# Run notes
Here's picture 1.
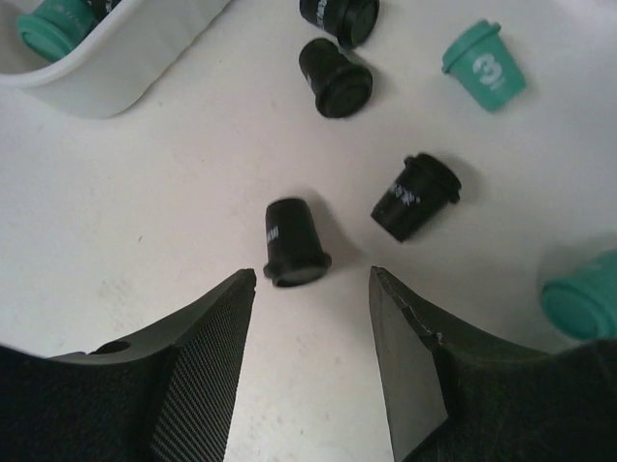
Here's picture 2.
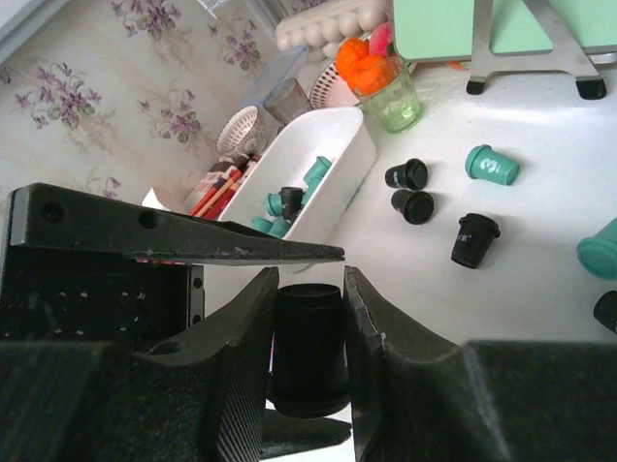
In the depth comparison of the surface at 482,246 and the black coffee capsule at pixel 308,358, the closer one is the black coffee capsule at pixel 308,358.
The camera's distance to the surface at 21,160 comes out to 0.633 meters.
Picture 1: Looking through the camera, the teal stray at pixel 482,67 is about 0.206 meters away.
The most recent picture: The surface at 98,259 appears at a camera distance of 0.165 meters.
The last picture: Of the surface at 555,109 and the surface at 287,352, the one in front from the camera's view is the surface at 287,352.
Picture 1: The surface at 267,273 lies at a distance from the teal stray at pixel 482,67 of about 0.161 meters.
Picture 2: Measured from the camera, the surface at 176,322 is 0.191 meters away.
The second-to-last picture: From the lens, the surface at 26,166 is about 0.254 meters away.
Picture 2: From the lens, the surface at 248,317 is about 0.095 meters away.
